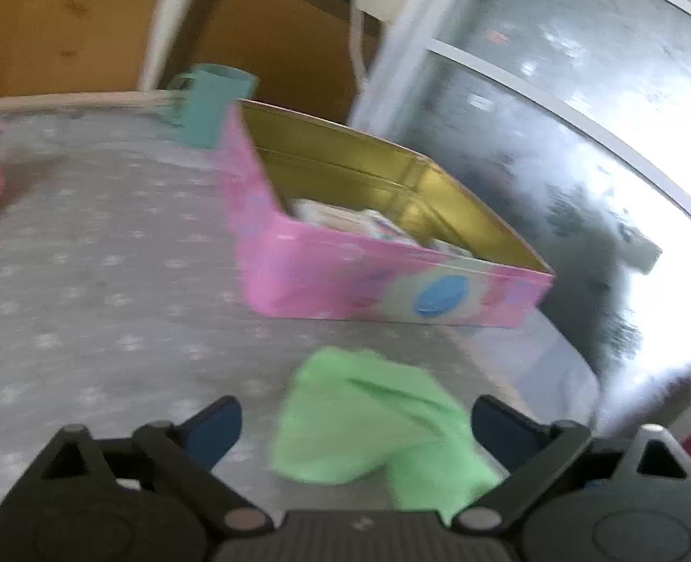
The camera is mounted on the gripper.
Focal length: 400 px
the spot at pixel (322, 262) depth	23.9 cm
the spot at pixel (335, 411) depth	21.1 cm
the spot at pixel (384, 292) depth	27.5 cm
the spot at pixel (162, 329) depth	20.9 cm
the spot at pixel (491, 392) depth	28.7 cm
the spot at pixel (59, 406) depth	14.3 cm
